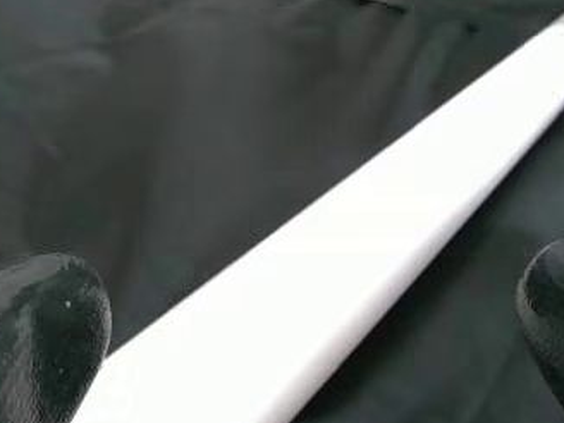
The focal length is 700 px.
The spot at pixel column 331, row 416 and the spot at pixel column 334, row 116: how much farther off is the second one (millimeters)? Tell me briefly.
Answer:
Looks like 127 mm.
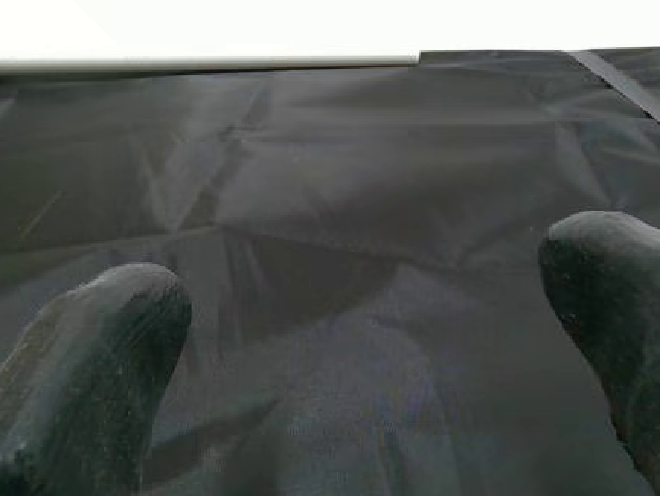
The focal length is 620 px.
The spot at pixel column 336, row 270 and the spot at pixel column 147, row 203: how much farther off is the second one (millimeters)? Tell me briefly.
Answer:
Looks like 52 mm.
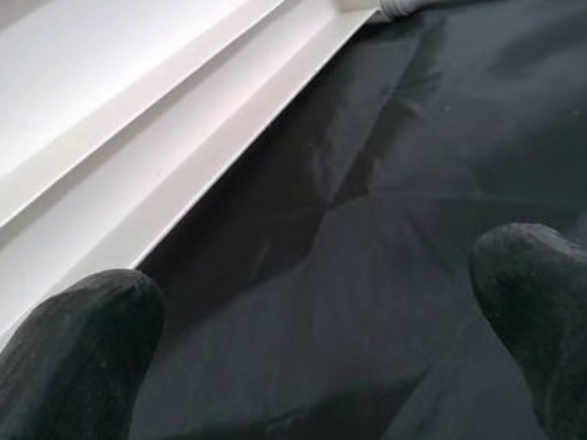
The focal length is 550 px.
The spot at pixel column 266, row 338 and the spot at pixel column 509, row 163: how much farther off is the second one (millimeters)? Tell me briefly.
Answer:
Looks like 54 mm.
